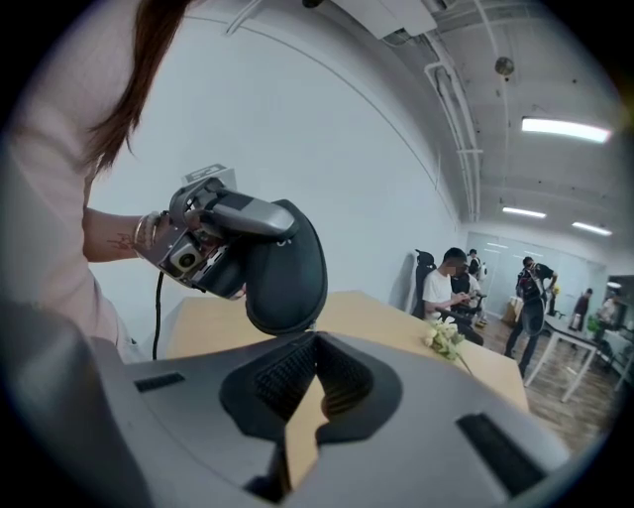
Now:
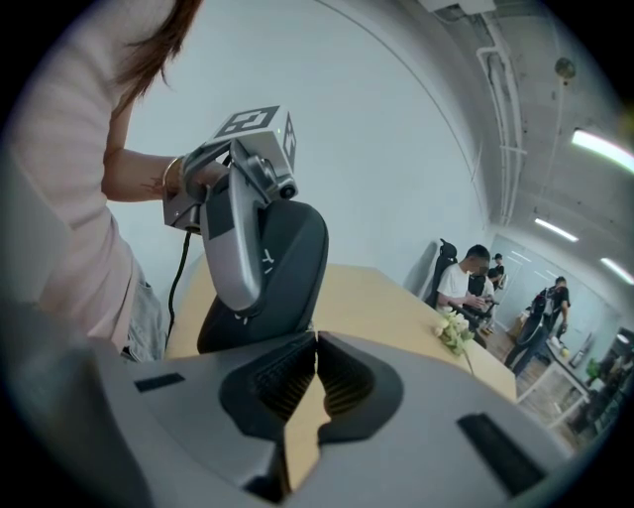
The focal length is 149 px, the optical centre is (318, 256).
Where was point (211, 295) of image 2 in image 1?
[194, 342]
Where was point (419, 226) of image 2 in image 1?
[393, 242]
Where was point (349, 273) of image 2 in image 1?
[332, 300]
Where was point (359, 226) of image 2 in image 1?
[334, 253]
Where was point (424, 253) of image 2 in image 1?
[402, 266]
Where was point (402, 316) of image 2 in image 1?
[390, 333]
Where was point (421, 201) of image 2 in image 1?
[390, 219]
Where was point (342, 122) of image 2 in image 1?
[306, 157]
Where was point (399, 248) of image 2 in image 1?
[378, 266]
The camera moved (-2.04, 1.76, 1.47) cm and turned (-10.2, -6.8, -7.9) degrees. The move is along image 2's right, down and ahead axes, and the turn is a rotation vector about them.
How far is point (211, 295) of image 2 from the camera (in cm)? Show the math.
Same point in image 1: (194, 342)
Lens distortion: too large to triangulate
Estimated depth: about 35.3 cm
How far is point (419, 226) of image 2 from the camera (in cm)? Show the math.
Same point in image 1: (393, 242)
Lens distortion: too large to triangulate
Estimated depth: about 108.6 cm
